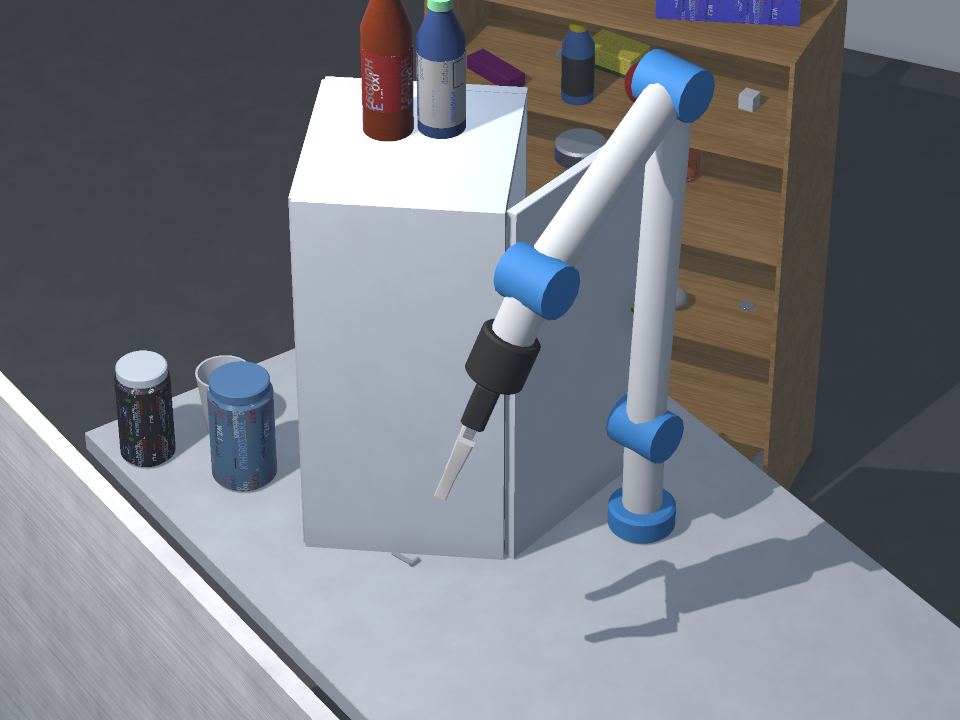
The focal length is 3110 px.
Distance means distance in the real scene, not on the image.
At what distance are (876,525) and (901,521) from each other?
0.044 metres

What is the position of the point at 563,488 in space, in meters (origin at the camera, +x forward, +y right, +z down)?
(3.838, 0.103, 0.159)

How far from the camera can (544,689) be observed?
3622 millimetres

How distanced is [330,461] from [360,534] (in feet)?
0.381

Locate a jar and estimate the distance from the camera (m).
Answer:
[242,426], 3.850 m

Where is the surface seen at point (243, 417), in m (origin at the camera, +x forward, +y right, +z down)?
(3.842, -0.292, 0.071)

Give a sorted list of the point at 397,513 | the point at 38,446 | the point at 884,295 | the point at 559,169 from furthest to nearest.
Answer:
the point at 884,295, the point at 559,169, the point at 397,513, the point at 38,446

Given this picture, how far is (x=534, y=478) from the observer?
3.772 metres

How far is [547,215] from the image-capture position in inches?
140.20

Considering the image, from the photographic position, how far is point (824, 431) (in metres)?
5.354

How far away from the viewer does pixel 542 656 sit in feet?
12.034

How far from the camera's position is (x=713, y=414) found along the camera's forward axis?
5.085 m

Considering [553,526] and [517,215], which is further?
[553,526]

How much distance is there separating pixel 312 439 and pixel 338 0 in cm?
294.9

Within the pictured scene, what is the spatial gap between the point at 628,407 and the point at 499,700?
39.9 cm

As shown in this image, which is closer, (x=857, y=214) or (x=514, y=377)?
(x=514, y=377)

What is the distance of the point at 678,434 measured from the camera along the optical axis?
12.379 feet

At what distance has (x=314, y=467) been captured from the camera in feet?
12.321
